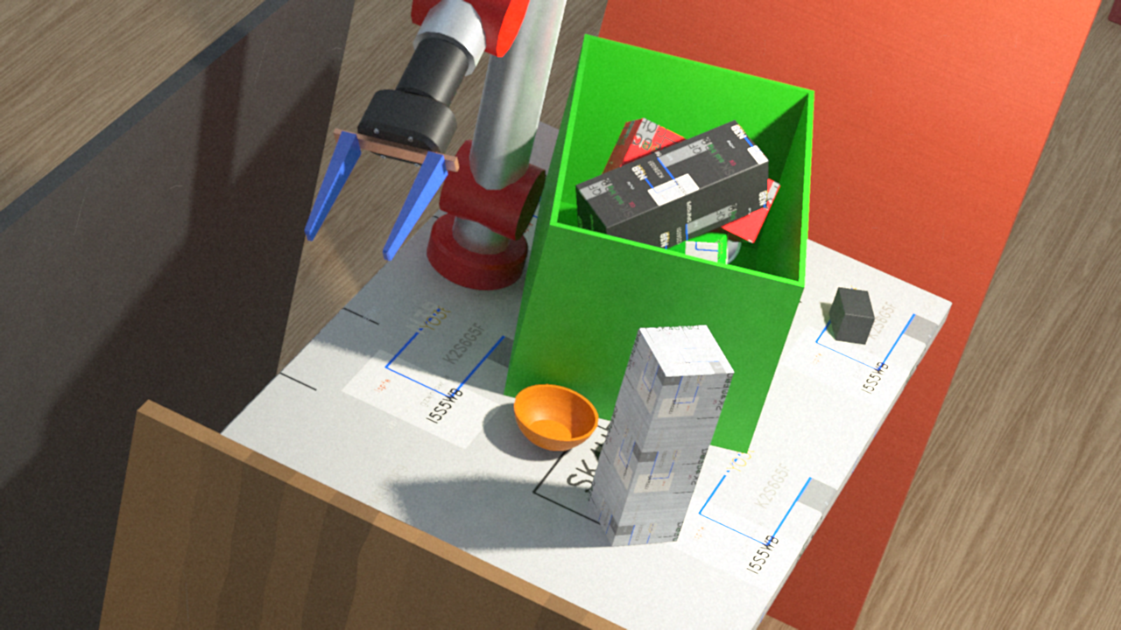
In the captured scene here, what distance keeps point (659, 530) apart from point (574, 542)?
0.279 ft

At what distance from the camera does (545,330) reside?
2.830m

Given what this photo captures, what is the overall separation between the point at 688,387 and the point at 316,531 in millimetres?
381

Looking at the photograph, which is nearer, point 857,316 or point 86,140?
point 857,316

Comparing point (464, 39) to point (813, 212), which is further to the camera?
point (813, 212)

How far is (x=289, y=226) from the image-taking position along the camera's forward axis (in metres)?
3.485

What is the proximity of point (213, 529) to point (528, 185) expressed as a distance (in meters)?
0.595

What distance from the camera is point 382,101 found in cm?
255.8

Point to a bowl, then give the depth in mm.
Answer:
[554,416], 2863 mm

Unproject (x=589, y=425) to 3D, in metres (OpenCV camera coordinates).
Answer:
(0.030, 0.112, 2.840)

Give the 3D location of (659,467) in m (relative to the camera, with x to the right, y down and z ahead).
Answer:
(0.094, 0.146, 2.681)

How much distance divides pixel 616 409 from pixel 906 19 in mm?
838

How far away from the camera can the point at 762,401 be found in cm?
285.4

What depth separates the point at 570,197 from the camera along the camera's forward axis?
318.1 cm

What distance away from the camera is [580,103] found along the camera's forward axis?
310.8 centimetres

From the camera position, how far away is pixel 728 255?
3.034m

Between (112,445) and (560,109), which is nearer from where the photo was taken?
(112,445)

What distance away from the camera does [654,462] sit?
2675mm
